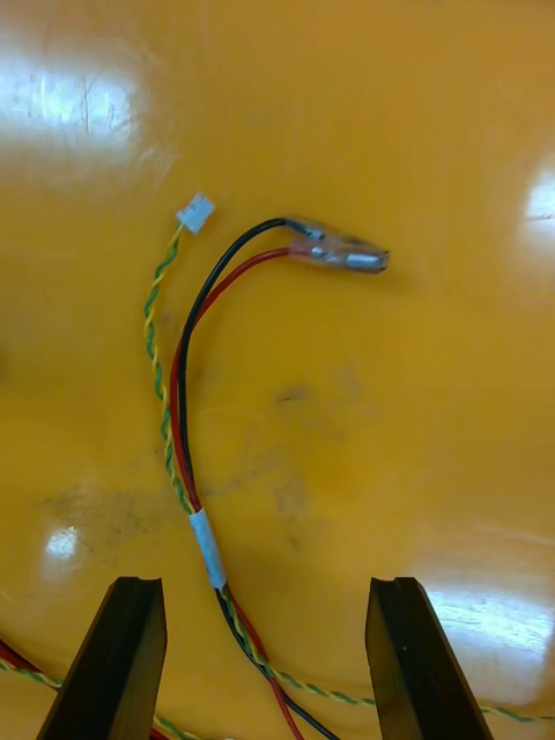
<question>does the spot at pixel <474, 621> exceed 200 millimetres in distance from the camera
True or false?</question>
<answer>false</answer>
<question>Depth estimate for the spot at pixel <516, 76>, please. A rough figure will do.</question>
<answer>approximately 100 millimetres</answer>
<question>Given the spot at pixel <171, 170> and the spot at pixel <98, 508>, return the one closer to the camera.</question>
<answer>the spot at pixel <171, 170></answer>
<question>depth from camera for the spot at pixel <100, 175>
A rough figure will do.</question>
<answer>approximately 110 millimetres</answer>
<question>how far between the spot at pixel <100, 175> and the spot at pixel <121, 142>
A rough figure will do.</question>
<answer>approximately 9 millimetres</answer>
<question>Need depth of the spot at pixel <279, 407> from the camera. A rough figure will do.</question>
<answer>approximately 120 millimetres</answer>
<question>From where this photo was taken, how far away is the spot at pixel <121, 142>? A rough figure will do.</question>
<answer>approximately 108 millimetres</answer>
